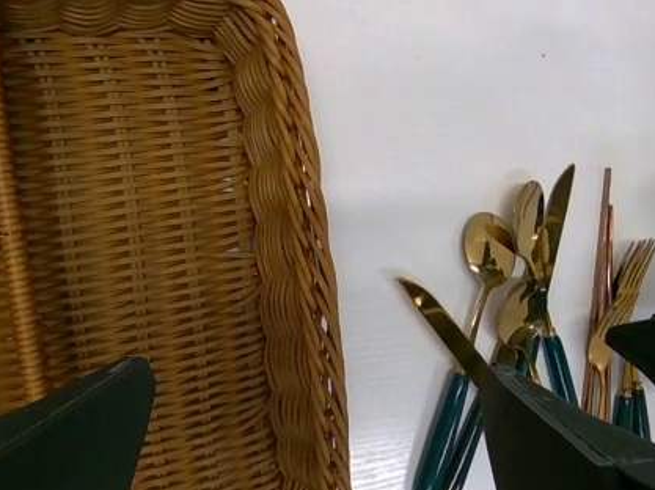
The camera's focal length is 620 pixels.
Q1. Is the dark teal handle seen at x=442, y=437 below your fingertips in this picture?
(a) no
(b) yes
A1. (b) yes

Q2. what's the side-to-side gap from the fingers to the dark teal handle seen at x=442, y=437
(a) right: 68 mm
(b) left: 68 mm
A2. (a) right: 68 mm

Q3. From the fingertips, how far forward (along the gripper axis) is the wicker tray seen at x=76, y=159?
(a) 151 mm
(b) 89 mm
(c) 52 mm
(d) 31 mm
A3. (a) 151 mm

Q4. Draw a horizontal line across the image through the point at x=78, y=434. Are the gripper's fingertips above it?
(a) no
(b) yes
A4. (b) yes

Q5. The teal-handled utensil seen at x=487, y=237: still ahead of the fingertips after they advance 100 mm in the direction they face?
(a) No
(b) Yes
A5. (b) Yes

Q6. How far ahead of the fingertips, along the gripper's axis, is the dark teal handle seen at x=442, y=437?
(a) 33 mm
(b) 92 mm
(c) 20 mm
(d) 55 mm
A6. (b) 92 mm

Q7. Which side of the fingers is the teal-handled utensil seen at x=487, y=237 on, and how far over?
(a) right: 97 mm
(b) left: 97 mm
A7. (a) right: 97 mm

